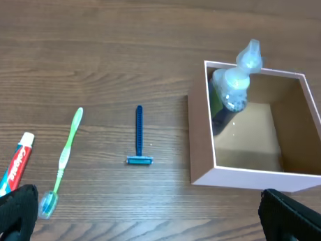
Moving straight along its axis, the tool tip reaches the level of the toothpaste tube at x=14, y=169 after 20 cm.
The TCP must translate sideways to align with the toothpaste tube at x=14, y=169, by 20 cm to the left.
